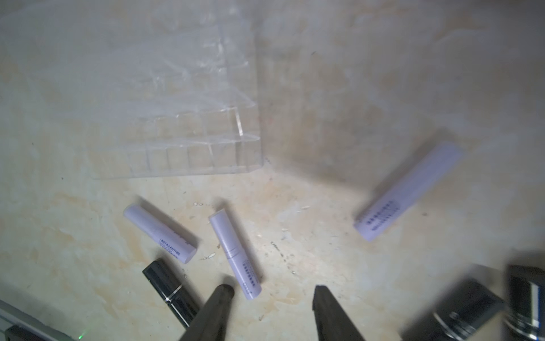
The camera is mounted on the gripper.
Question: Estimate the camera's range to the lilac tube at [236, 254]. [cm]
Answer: 17.5cm

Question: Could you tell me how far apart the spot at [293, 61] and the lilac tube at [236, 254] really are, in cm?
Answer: 15.8cm

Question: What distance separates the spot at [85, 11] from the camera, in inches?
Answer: 7.0in

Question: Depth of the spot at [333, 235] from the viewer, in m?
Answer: 0.160m

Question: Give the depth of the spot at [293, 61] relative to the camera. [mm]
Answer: 143mm

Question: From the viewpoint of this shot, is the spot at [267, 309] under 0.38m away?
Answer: yes

